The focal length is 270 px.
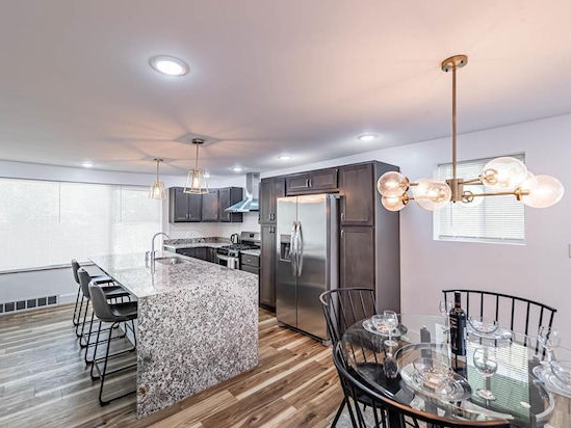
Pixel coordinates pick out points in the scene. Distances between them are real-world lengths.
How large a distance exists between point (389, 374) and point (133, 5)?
2.22 meters

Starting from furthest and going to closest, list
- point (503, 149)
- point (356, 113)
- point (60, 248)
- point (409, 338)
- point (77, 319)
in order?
point (60, 248), point (77, 319), point (503, 149), point (356, 113), point (409, 338)

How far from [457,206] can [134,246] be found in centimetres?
556

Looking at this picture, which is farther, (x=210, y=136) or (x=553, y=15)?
(x=210, y=136)

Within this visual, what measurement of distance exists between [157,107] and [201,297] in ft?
5.35

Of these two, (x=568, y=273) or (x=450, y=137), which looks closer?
(x=568, y=273)

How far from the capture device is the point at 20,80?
1.67m

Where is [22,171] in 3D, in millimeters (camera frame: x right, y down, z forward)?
(-4326, -693, 4187)

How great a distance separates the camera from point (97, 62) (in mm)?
1507

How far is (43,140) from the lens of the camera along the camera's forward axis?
2.99 meters

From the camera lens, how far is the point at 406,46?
146cm

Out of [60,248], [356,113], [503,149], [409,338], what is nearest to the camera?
[409,338]

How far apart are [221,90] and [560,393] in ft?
8.20

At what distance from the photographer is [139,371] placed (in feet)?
6.54

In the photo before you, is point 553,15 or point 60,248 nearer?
point 553,15

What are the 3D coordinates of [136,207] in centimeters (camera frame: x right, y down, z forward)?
(-312, -14, 548)

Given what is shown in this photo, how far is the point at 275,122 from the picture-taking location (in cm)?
255

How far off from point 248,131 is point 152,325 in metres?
2.00

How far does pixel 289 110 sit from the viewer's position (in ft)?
7.48

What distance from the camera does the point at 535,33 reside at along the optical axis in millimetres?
1396

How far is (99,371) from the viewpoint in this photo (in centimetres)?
248

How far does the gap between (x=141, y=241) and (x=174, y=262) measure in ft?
8.46

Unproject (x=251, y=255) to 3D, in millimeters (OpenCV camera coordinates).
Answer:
(-621, 720, 4758)
